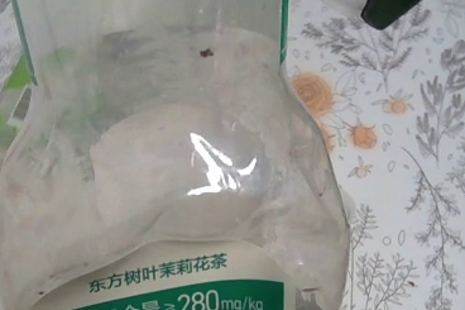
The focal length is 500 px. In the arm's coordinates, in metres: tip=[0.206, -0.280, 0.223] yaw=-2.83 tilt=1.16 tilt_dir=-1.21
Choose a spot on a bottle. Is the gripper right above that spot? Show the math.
Bottle: at (173, 247)
Where the gripper would land: (185, 291)
Error right in the picture ≈ 0.009 m (as if seen from straight overhead; perspective puts the point's pixel left of the landing spot)
Error up in the picture ≈ -0.006 m (as if seen from straight overhead; perspective puts the point's pixel above the landing spot)
Picture right, in the arm's axes = (cos(yaw), sin(yaw)) = (cos(-2.83), sin(-2.83)) = (-0.952, -0.307)
Picture up, in the arm's axes = (-sin(yaw), cos(yaw)) = (0.307, -0.952)
Move = error right × picture right + error up × picture up = 0.009 × (-0.952, -0.307) + (-0.006) × (0.307, -0.952) = (-0.010, 0.003) m
New position = tip + move = (0.206, -0.280) + (-0.010, 0.003) = (0.196, -0.277) m
Length of the move = √((-0.010)² + 0.003²) = 0.010 m
Lined up (within 0.02 m)? 0.010 < 0.02, so yes
